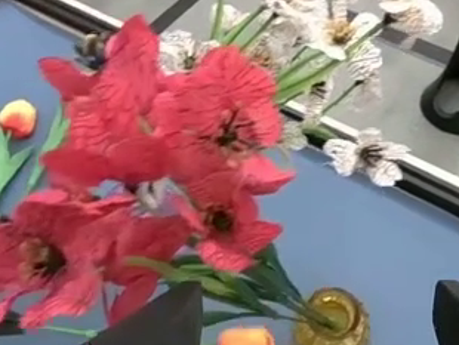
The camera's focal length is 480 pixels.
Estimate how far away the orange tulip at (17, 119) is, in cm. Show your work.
Physical size ≈ 3.9 cm
Edge pixels: (7, 131), (32, 105)
Size in pixels = √((32 - 7)² + (131 - 105)²) = 36 px
Distance from the camera = focal length × physical size / size in pixels = 480 × 3.9 / 36 = 52.0 cm
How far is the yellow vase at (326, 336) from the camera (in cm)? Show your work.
Physical size ≈ 5.2 cm
Edge pixels: (293, 336), (369, 336)
Size in pixels = 369 - 293 = 76 px
Distance from the camera = focal length × physical size / size in pixels = 480 × 5.2 / 76 = 32.8 cm
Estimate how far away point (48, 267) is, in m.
0.142
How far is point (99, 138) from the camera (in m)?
0.138
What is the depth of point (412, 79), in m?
1.728
